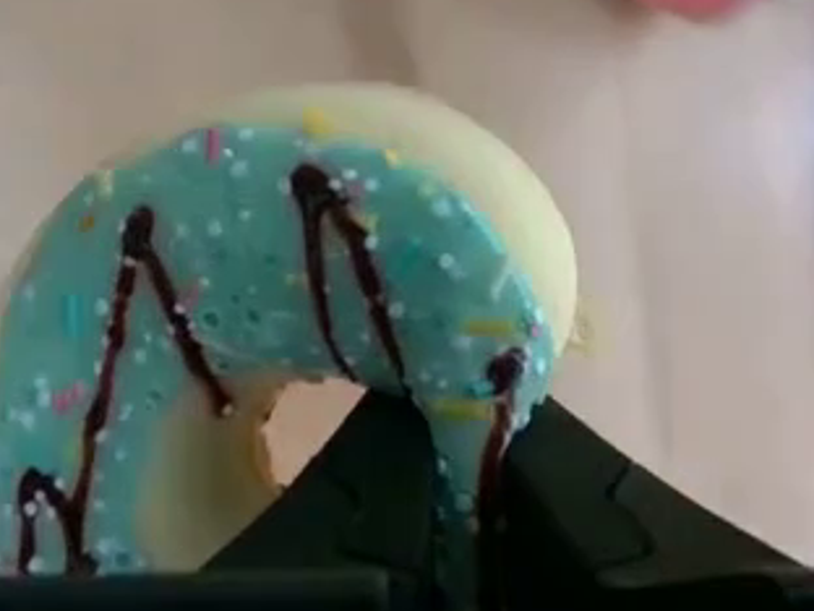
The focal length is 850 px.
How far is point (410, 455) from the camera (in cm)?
7.7
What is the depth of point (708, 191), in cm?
18.9
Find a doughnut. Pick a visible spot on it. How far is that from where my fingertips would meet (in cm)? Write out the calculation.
Where the fingertips would meet: pixel (463, 401), depth ≈ 10.9 cm
Doughnut: pixel (330, 238), depth ≈ 8.1 cm
Ahead = object depth - fingertip depth = 8.1 - 10.9 = -2.8 cm
Right of the fingertips ≈ -1.5 cm
Down from the fingertips ≈ -2.0 cm
Straight-line distance = √(ahead² + right² + down²) = √((-2.8)² + (-1.5)² + (-2.0)²) = 3.8 cm
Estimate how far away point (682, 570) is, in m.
0.057
